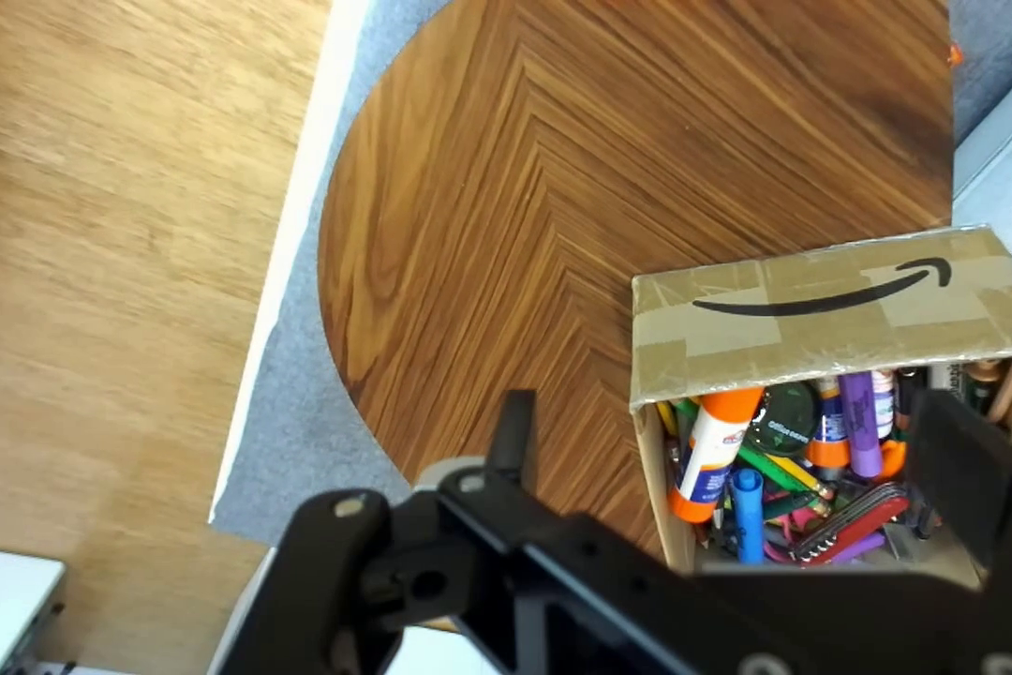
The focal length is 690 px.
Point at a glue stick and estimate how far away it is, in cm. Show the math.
Pixel: (716, 454)
Edges: (688, 439), (735, 459)
Apparent span = sqrt((735 - 688)**2 + (459 - 439)**2) = 51 px
Actual span ~ 2.6 cm
Distance from the camera = focal length * actual span / apparent span = 690 * 2.6 / 51 = 35.2 cm
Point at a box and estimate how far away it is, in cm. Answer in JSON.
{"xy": [814, 322], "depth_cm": 33.2}
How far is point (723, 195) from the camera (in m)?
0.367
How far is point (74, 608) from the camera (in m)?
2.149
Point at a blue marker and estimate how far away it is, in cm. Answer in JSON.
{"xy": [748, 517], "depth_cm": 42.3}
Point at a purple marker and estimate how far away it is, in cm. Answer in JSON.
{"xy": [861, 426], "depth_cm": 37.9}
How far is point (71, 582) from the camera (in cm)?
206.4
